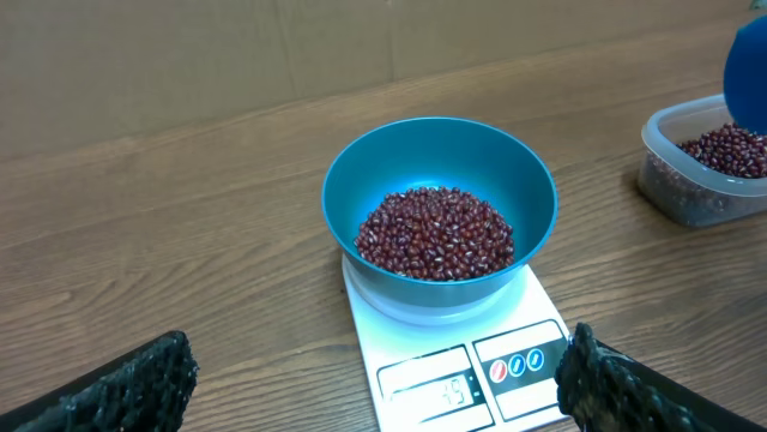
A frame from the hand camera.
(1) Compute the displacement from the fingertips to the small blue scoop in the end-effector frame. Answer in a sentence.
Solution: Reaching the small blue scoop means the fingers travel 11 in right, 2 in up and 10 in forward.
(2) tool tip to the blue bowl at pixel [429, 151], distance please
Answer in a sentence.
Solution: The Euclidean distance from the gripper fingertips to the blue bowl is 11 in.
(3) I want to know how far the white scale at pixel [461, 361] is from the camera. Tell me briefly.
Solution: The depth of the white scale is 11 in.
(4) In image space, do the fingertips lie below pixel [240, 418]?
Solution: No.
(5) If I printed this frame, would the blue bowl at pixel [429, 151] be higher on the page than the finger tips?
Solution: Yes.
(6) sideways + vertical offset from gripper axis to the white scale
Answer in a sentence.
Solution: The horizontal and vertical correction to target the white scale is 2 in right and 6 in down.
